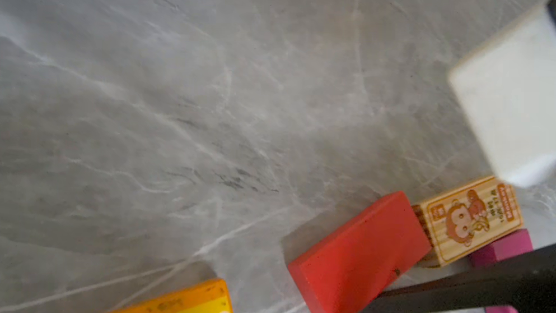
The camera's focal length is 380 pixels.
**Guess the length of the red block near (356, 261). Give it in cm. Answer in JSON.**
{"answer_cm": 6}

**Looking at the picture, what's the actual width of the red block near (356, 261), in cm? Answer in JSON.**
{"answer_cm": 3}

